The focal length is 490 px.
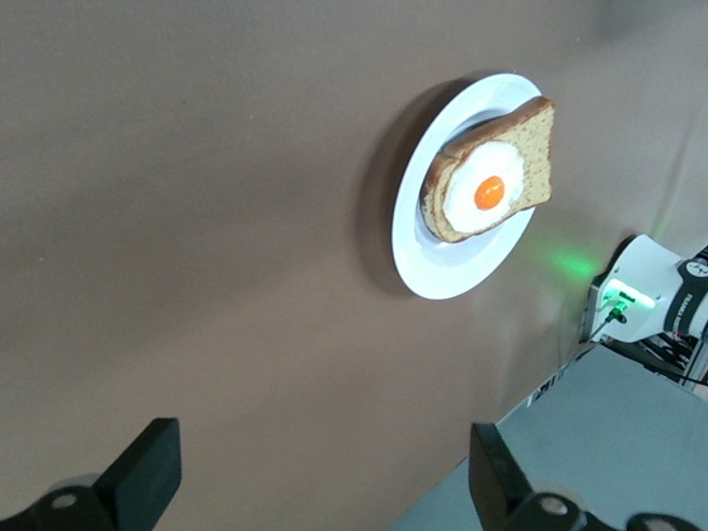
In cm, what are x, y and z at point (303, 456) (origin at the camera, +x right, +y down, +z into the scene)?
(-5.4, 20.2, 52.1)

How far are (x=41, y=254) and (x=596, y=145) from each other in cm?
62.9

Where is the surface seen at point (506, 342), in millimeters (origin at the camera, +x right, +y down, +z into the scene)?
(223, 113, 720)

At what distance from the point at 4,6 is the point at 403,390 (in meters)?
0.51

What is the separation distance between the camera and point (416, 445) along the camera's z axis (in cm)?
67.4

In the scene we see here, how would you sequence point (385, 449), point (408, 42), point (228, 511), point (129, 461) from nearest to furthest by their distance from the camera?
point (129, 461) < point (408, 42) < point (228, 511) < point (385, 449)

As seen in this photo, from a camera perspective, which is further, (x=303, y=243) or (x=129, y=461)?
(x=303, y=243)

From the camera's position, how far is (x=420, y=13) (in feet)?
1.22

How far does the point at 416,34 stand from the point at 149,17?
201mm

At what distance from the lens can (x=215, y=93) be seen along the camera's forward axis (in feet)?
0.99

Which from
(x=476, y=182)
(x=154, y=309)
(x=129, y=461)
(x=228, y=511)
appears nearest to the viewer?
(x=129, y=461)

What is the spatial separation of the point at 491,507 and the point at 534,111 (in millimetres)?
390

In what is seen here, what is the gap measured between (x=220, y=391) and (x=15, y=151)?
0.23 metres

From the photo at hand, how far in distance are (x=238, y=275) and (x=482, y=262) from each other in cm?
27.3

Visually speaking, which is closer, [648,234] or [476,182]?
[476,182]

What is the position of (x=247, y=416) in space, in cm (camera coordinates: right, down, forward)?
(-9.5, 13.5, 44.1)

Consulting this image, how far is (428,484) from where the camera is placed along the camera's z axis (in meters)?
0.76

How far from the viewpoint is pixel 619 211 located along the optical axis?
780 mm

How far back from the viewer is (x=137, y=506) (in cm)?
12.3

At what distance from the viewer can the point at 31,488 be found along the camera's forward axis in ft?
1.10

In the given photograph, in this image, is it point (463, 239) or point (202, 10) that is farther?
point (463, 239)

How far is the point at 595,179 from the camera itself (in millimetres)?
677

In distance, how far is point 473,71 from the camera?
1.425 feet
